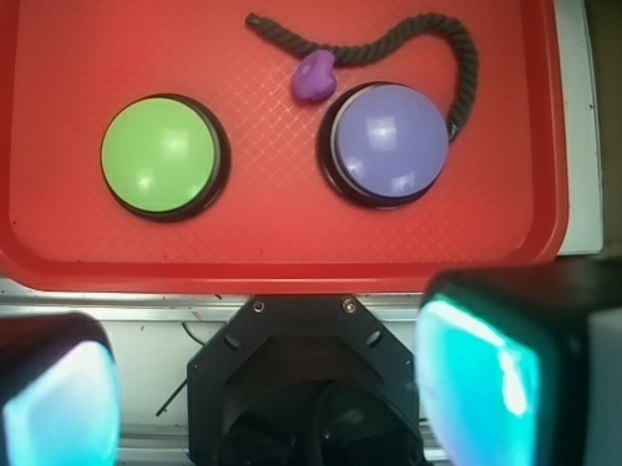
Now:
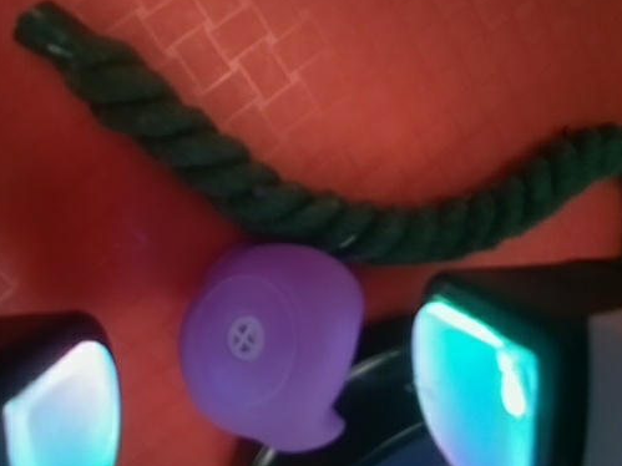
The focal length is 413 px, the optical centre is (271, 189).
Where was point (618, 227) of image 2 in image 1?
[455, 56]
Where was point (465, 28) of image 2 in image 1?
[362, 4]
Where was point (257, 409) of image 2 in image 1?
[315, 83]
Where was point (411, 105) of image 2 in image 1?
[351, 28]
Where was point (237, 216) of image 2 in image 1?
[304, 55]
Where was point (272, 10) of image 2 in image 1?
[305, 12]
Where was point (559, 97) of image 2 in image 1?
[404, 17]
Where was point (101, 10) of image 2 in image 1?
[265, 20]
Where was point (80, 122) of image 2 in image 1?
[263, 46]
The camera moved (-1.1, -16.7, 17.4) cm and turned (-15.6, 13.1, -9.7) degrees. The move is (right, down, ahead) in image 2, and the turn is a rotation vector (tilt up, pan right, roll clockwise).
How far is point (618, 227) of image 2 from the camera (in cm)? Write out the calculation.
In image 1: (455, 56)
Lens distortion: too large to triangulate
Depth by eye ≈ 10.9 cm
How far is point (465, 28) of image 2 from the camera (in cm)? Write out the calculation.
In image 1: (362, 4)
Lens distortion: small
Without the rotation = (362, 4) rotated by (15.6, -13.1, 9.7) degrees = (317, -130)
Parallax in y = -130 - 28 = -158 px
Pixels from centre = -130 - 189 = -319 px
Depth = (focal length * move down - pixels from centre * move ahead) / parallax = (413 * (-16.7) - (-319) * 17.4) / (-158) = (-6897.1 - (-5550.6)) / (-158) = -1346.5 / (-158) = 8.5 cm
